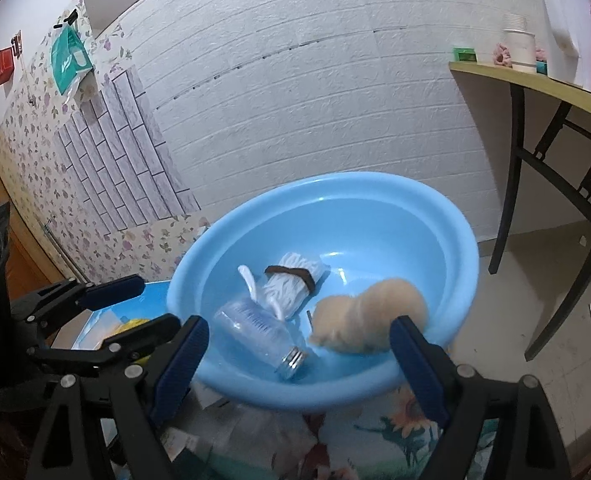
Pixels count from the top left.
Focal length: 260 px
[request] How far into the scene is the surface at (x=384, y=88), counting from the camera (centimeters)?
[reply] 57.2 centimeters.
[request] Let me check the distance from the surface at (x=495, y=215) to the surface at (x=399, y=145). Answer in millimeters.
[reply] 480 millimeters.
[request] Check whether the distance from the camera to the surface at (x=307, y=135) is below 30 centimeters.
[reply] No.
